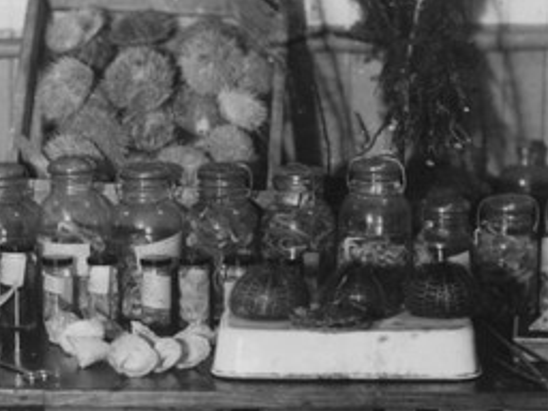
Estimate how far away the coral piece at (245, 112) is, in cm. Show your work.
Edges: (219, 110), (267, 110)
Real span ≈ 15.0 cm
Span in the image = 267 − 219 = 48 px
Focal length ≈ 1880 px
Distance from the camera = focal length × real span / span in the image = 1880 × 15.0 / 48 = 587.5 cm
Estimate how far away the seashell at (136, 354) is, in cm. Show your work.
Edges: (107, 357), (158, 357)
Real span ≈ 12.9 cm
Span in the image = 158 − 107 = 51 px
Distance from the camera = focal length × real span / span in the image = 1880 × 12.9 / 51 = 475.5 cm
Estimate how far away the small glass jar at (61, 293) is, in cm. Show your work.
Edges: (43, 256), (46, 323)
Real span ≈ 17.9 cm
Span in the image = √((46 − 43)² + (323 − 256)²) = 67 px
Distance from the camera = focal length × real span / span in the image = 1880 × 17.9 / 67 = 502.3 cm
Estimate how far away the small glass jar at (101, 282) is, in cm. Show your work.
Edges: (107, 252), (107, 320)
Real span ≈ 18.4 cm
Span in the image = 320 − 252 = 68 px
Distance from the camera = focal length × real span / span in the image = 1880 × 18.4 / 68 = 508.7 cm
